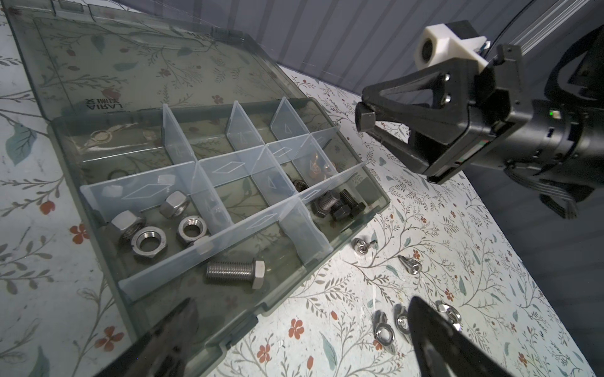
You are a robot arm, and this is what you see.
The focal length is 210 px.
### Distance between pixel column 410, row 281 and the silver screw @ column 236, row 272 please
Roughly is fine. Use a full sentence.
The vector from pixel column 410, row 281 to the silver screw @ column 236, row 272 has a length of 26 cm.

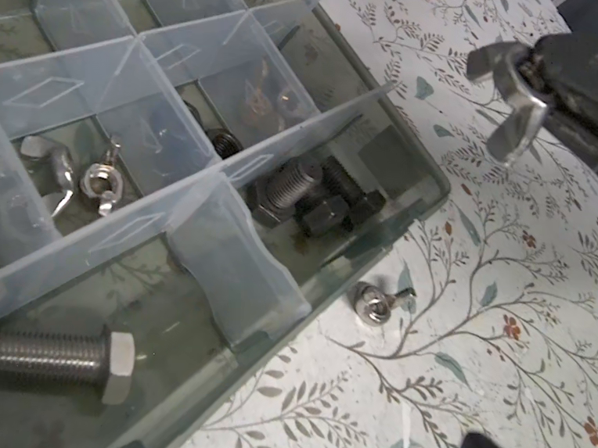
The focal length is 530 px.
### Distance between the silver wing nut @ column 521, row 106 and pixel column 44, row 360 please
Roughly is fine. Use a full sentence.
The vector from the silver wing nut @ column 521, row 106 to pixel column 44, row 360 has a length of 17 cm.

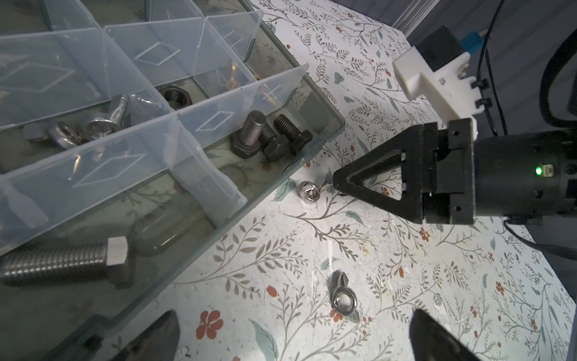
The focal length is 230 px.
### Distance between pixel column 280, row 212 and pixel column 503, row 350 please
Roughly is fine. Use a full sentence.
The vector from pixel column 280, row 212 to pixel column 503, row 350 has a length of 33 cm.

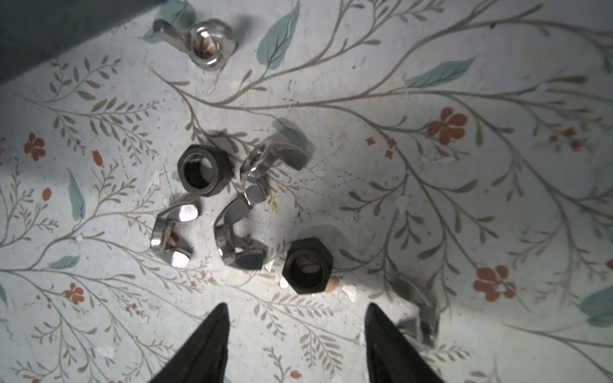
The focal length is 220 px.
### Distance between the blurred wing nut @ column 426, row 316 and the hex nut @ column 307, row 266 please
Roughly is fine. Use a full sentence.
The vector from the blurred wing nut @ column 426, row 316 to the hex nut @ column 307, row 266 has a length of 6 cm.

